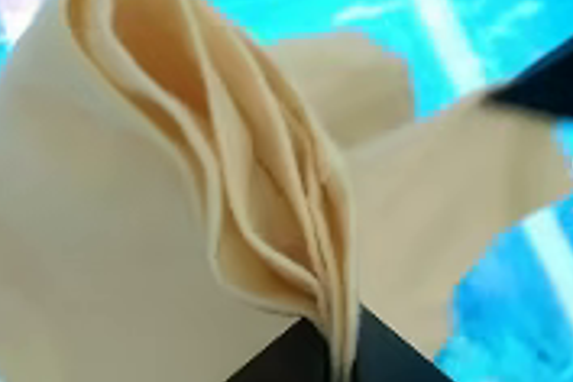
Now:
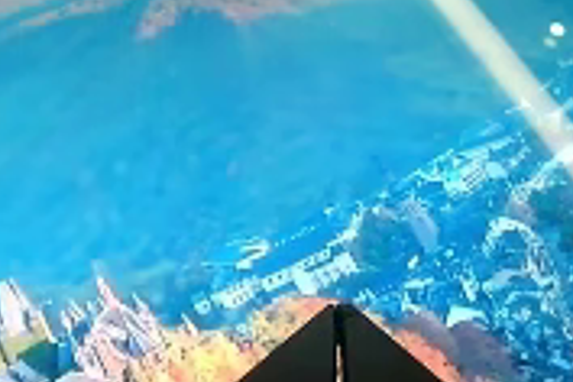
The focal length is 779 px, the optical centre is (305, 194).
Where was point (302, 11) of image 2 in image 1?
out of view
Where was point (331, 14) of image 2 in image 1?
out of view
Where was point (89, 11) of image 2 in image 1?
out of view
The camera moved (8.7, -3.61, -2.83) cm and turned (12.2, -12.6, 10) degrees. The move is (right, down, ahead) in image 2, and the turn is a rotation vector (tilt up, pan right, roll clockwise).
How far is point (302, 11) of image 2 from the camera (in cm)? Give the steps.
Match in image 1: out of view, so can't triangulate
Depth ~ 73.7 cm
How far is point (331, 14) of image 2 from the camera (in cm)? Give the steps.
Match in image 1: out of view, so can't triangulate
Depth ~ 73.9 cm
